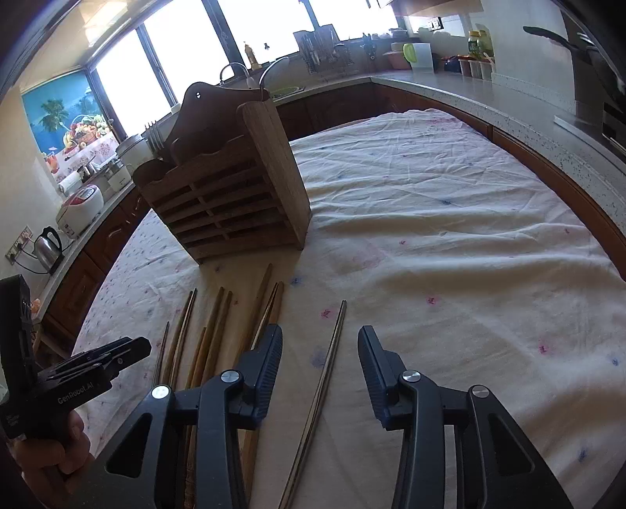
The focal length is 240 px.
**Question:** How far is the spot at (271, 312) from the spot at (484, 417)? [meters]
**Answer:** 0.16

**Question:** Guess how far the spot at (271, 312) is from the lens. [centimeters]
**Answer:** 18

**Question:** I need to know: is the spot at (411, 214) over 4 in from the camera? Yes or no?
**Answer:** yes

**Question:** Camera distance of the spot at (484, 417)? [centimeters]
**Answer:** 5

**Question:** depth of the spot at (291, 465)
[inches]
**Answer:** 4

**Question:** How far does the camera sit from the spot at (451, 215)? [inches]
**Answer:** 8

